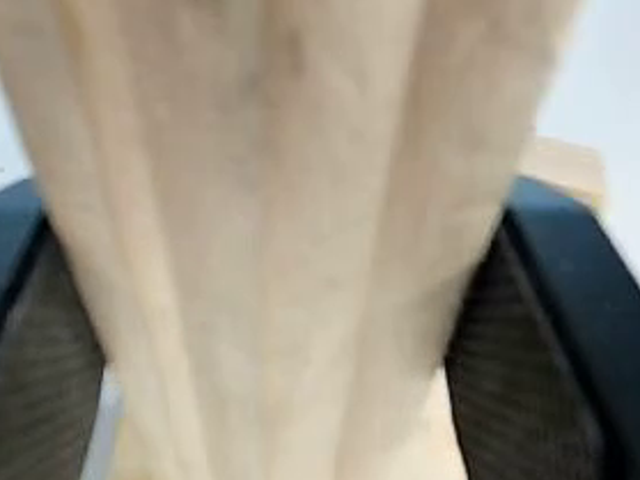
[INFO] pixel (446,281) camera depth: 7.2 centimetres
[INFO] pixel (207,244)-pixel (262,462) closer to camera: pixel (207,244)
[INFO] estimated depth of pixel (487,196): 6.4 centimetres
[INFO] camera-to-pixel (76,274) distance: 7.0 centimetres
[INFO] pixel (276,200) distance to camera: 5.9 centimetres
